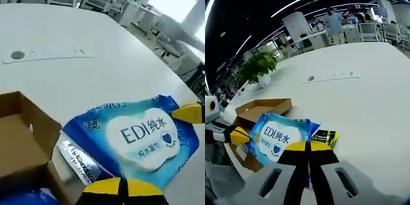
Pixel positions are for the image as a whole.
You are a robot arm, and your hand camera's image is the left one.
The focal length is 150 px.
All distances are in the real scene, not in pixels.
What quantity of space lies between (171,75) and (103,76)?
0.421m

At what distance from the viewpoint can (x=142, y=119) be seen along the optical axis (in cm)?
18.2

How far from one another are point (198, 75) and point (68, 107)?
82.1 centimetres

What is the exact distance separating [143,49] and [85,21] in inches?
13.70

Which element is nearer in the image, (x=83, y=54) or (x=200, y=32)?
(x=83, y=54)

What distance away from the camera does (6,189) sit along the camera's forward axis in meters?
0.123

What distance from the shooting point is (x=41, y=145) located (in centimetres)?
16.0

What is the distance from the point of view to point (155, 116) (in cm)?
19.6

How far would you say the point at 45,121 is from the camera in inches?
6.47

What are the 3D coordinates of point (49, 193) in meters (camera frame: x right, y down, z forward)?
(-0.066, 0.104, 0.150)

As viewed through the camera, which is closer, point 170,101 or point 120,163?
point 120,163

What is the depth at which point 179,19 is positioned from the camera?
3543 millimetres

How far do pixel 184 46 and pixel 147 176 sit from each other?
7.115ft

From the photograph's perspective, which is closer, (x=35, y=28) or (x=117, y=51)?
(x=35, y=28)

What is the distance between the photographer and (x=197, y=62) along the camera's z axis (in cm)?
165.1

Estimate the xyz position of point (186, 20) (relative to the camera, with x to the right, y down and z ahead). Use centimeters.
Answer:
(228.4, -237.5, 341.8)

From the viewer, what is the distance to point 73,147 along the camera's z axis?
0.837 ft
